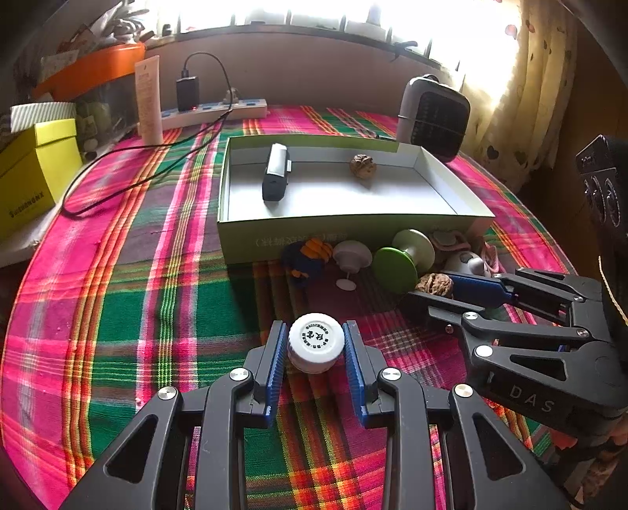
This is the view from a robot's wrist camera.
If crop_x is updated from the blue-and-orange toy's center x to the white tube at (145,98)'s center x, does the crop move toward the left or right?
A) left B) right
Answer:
A
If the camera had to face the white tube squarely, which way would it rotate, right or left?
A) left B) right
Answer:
A
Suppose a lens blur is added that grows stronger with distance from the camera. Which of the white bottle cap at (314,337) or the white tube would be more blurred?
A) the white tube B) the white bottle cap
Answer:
A
